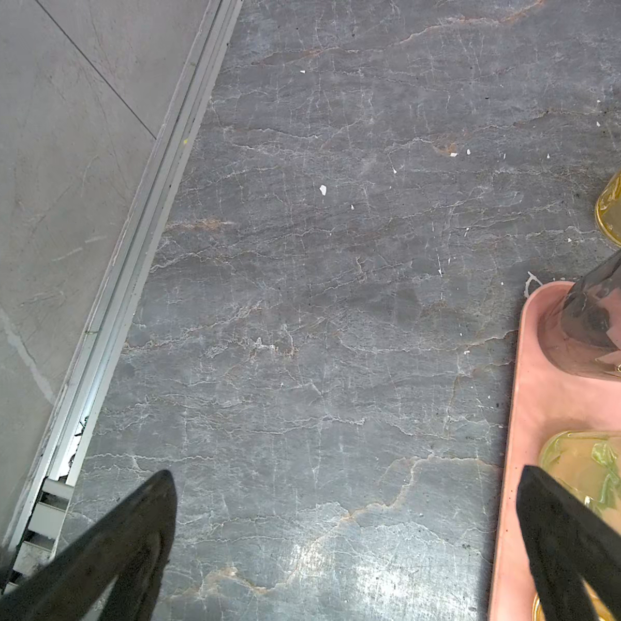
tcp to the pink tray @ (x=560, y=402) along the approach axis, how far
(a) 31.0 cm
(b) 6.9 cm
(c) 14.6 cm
c
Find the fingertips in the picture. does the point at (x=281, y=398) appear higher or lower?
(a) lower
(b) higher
b
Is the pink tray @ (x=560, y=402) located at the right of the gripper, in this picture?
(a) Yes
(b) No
a
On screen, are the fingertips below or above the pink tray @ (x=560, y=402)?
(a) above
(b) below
b
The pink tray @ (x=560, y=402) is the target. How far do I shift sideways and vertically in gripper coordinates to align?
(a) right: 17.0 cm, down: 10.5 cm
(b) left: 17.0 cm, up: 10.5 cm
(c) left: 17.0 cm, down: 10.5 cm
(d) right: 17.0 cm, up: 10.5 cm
a
